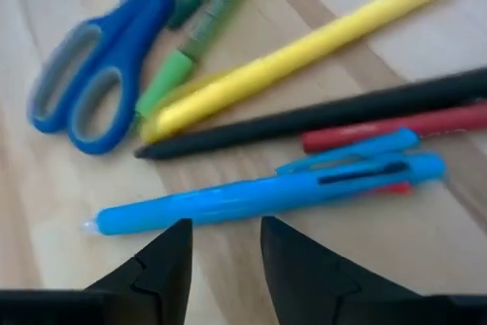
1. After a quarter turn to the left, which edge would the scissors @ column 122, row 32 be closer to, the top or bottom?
Bottom
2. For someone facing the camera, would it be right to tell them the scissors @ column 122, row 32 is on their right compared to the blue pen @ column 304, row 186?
Yes
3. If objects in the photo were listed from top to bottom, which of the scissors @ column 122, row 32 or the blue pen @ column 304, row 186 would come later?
The blue pen
